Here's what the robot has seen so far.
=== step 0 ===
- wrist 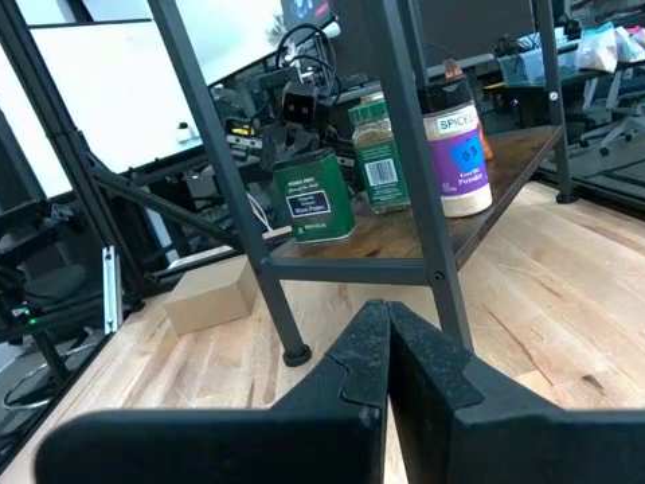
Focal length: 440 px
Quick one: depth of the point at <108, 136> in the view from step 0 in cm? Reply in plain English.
Measured from the camera, the point at <108, 136> in the view from step 0 is 283.6 cm away.

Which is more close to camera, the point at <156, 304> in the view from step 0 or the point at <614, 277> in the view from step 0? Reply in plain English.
In the comparison between the point at <156, 304> in the view from step 0 and the point at <614, 277> in the view from step 0, the closer to the camera is the point at <614, 277> in the view from step 0.

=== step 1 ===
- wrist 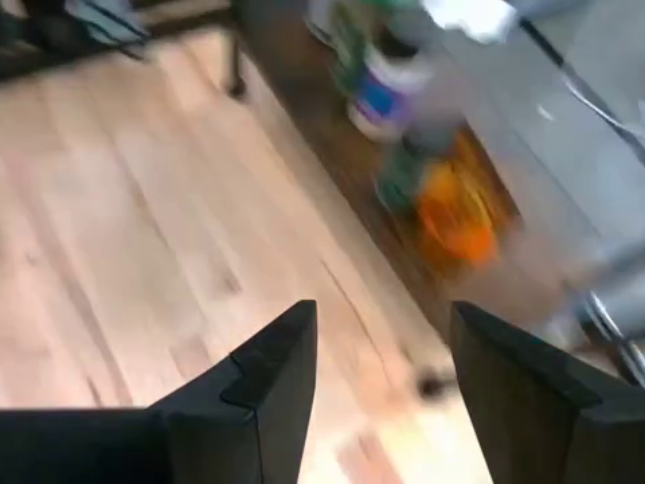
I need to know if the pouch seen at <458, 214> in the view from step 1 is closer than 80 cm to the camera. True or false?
True

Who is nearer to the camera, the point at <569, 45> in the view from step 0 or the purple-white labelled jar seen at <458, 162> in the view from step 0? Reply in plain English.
Between the point at <569, 45> in the view from step 0 and the purple-white labelled jar seen at <458, 162> in the view from step 0, the lens is nearest to the purple-white labelled jar seen at <458, 162> in the view from step 0.

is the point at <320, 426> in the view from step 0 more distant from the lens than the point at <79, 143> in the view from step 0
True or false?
False

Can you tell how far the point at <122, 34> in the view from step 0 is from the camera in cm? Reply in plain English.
The camera is separated from the point at <122, 34> in the view from step 0 by 294.2 cm.

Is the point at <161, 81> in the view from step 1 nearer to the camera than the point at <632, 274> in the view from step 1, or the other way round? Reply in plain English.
Comparing the point at <632, 274> in the view from step 1 and the point at <161, 81> in the view from step 1, the smaller distance from the camera belongs to the point at <632, 274> in the view from step 1.

